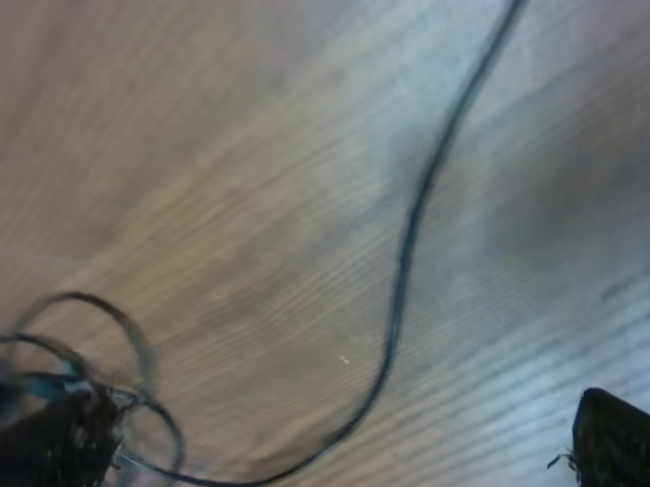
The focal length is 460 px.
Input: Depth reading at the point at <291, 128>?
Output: About 23.1 centimetres from the camera.
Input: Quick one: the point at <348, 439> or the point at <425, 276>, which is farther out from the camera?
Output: The more distant is the point at <348, 439>.
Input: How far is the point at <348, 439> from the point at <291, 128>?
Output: It's about 19.0 centimetres.
